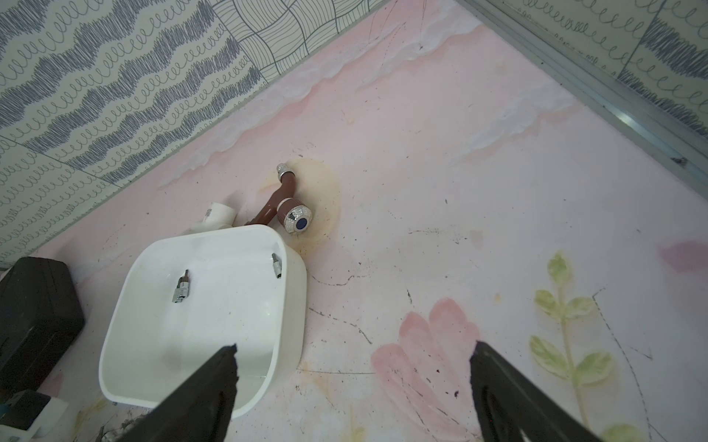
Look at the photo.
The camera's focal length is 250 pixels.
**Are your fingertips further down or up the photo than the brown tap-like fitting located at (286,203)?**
down

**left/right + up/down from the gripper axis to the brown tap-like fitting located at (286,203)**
8.2 cm to the left, 3.7 cm down

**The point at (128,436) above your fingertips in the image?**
no

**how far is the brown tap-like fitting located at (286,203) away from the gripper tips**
23.7 cm

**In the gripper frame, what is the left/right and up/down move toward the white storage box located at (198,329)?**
20.3 cm to the left, 18.4 cm down

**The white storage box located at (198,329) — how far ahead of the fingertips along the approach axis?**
16.6 cm

